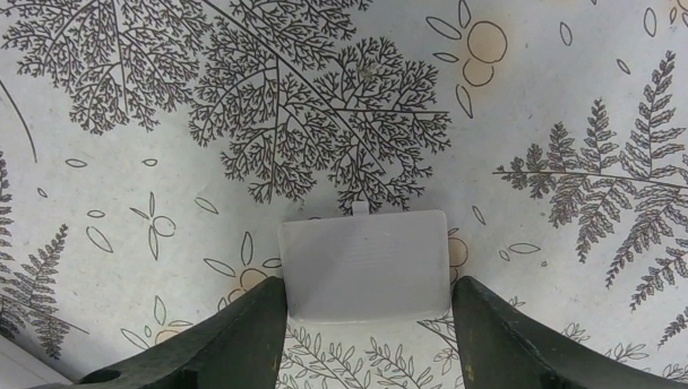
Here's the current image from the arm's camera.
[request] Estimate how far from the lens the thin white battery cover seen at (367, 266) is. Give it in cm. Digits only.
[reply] 14.4
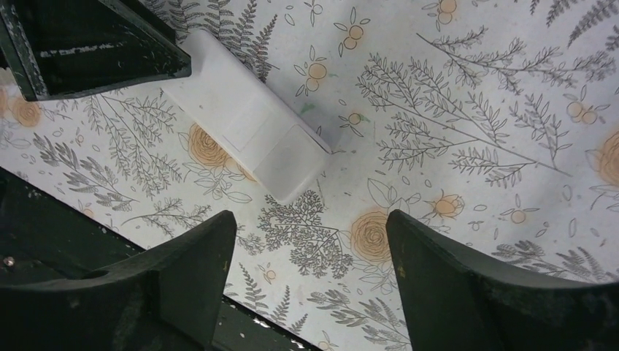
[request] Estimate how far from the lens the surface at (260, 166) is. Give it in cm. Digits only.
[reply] 22.5
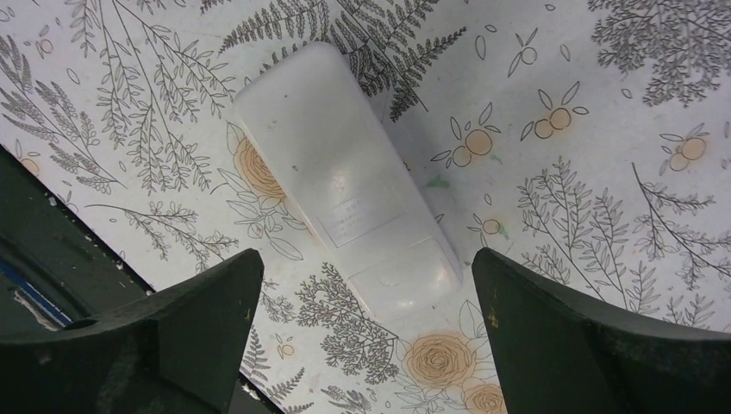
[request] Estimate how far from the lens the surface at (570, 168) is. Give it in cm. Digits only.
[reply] 17.3
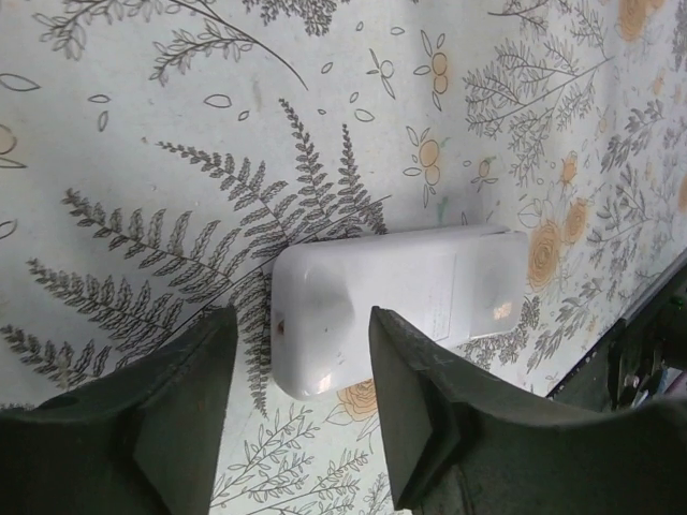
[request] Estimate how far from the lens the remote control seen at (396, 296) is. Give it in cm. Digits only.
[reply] 17.7
